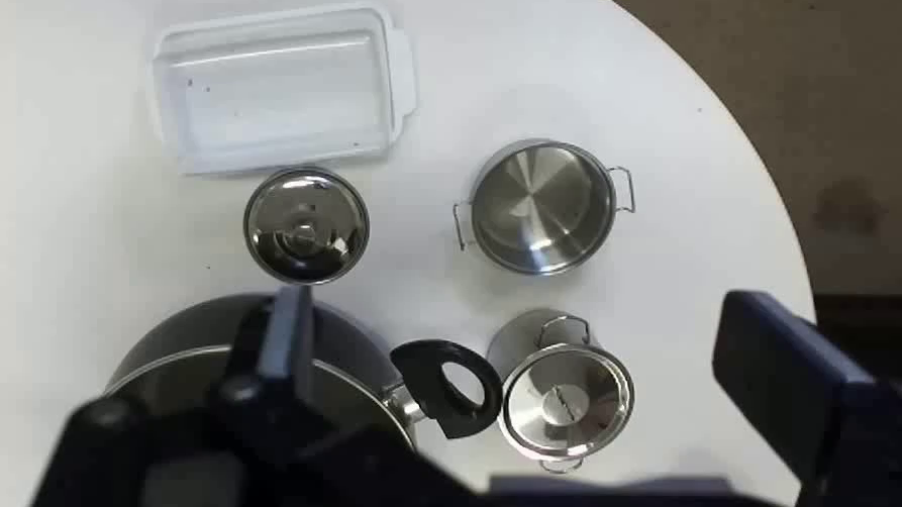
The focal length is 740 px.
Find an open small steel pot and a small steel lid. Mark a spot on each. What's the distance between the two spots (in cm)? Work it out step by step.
Open small steel pot: at (542, 208), depth ~ 53.8 cm
Small steel lid: at (306, 226), depth ~ 55.0 cm
Offset across the image ~ 17.3 cm
Depth offset = 55.0 - 53.8 = 1.2 cm
Total distance = sqrt(offset across the image**2 + depth offset**2) = sqrt(17.3**2 + 1.2**2) = 17.3 cm
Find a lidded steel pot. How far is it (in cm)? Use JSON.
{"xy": [568, 401], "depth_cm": 54.1}
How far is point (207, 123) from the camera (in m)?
0.521
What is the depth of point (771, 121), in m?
1.299
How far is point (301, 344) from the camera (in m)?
0.134
